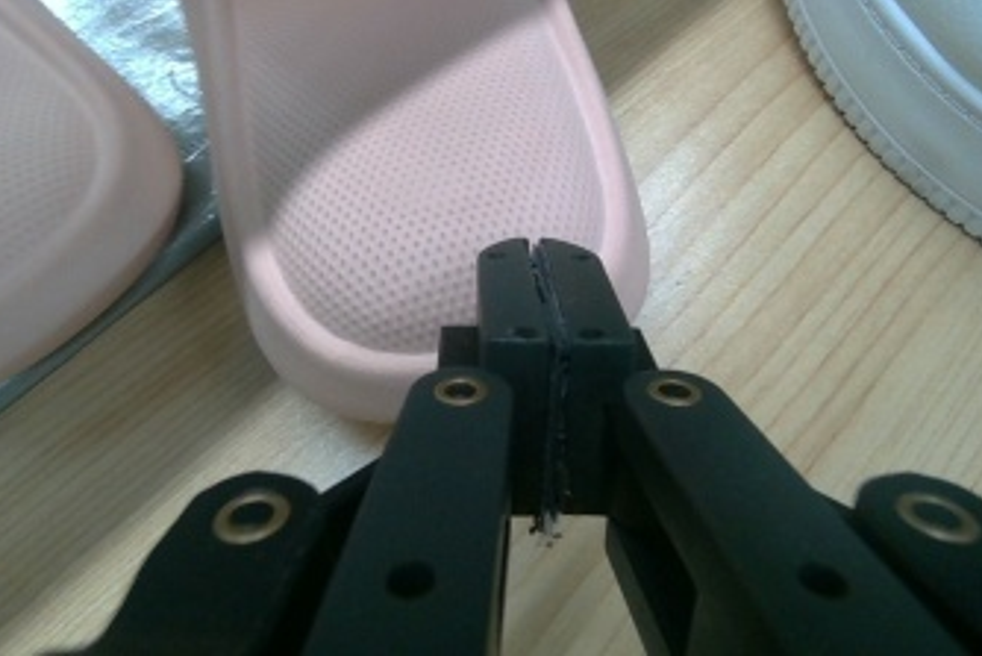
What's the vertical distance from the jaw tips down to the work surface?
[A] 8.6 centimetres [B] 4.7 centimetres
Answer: B
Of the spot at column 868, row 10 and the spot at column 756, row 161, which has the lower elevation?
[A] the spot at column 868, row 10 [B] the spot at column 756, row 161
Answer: B
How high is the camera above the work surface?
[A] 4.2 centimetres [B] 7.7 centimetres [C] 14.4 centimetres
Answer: C
